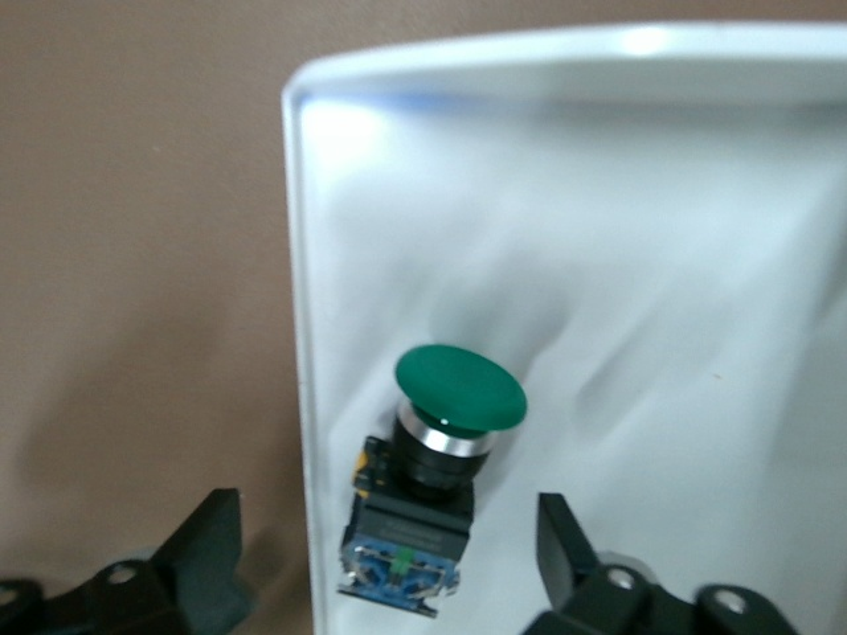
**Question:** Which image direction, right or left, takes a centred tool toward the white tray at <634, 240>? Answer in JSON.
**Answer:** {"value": "right"}

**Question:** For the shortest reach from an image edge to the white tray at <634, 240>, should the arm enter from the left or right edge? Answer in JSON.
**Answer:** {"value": "right"}

